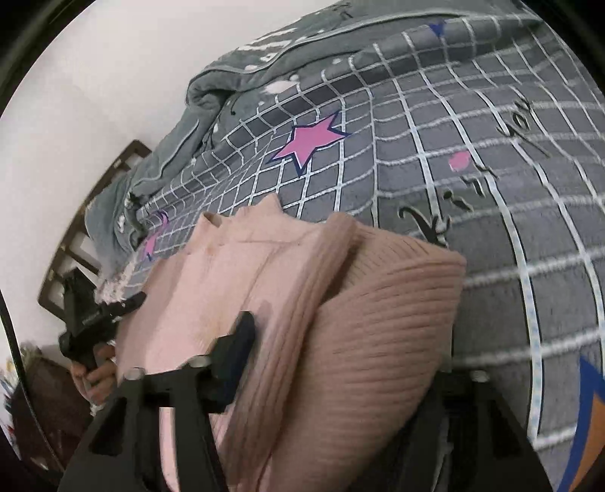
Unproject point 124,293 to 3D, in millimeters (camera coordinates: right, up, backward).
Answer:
(-511, -98, -502)

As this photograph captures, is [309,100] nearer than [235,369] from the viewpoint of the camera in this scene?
No

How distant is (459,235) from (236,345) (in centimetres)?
11.7

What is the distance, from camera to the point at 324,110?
29.7 cm

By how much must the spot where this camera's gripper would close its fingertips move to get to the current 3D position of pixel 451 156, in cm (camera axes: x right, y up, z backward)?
(10.7, 11.2, -0.9)

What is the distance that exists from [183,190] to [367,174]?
1.471 ft

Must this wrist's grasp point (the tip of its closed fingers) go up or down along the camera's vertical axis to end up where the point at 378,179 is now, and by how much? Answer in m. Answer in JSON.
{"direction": "up", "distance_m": 0.098}

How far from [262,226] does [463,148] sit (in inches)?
7.16

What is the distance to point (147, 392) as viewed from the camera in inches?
2.38

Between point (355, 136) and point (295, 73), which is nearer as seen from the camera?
point (355, 136)

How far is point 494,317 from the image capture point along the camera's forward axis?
0.233ft

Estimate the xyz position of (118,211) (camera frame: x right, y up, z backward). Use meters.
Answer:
(-0.731, 0.181, -0.674)

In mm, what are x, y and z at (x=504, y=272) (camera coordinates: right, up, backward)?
(89, -6, -77)

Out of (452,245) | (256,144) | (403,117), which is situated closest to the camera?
(452,245)

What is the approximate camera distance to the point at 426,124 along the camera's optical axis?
6.57 inches

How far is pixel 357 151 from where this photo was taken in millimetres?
210

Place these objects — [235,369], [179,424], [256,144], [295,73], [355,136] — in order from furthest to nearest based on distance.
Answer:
[256,144] > [295,73] > [355,136] > [235,369] > [179,424]

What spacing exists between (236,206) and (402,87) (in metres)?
0.277

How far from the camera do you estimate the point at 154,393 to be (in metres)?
0.060

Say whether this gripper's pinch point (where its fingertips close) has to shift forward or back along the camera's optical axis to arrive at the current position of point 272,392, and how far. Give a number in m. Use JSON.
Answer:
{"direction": "back", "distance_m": 0.057}

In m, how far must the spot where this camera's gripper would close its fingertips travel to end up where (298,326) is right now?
0.047

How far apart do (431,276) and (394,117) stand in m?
0.205

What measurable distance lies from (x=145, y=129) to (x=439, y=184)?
1323 millimetres

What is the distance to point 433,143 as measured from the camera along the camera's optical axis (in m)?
0.154

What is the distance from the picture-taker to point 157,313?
228 mm

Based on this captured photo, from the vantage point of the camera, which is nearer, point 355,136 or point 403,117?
point 403,117

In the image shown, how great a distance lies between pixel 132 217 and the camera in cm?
58.4
